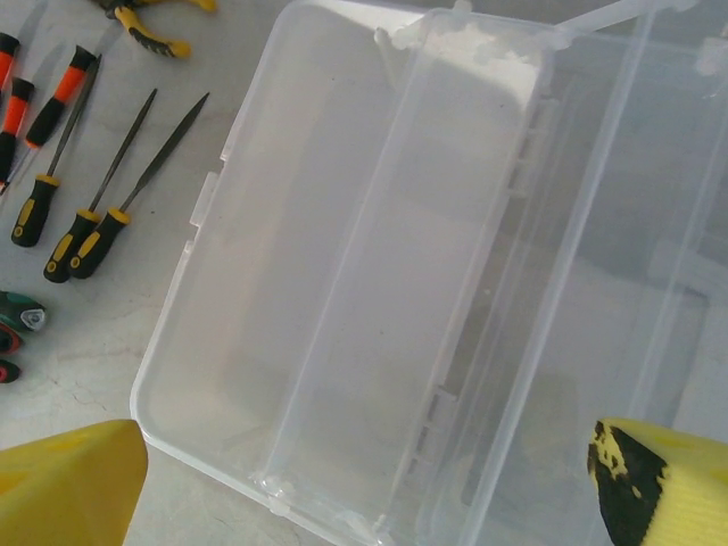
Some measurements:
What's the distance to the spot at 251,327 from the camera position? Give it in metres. It's about 0.309 metres away.
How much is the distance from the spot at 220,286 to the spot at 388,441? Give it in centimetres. Straight line: 15.8 centimetres.
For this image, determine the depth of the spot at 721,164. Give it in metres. 0.252 metres, roughly.
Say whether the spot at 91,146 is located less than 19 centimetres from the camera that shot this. No.
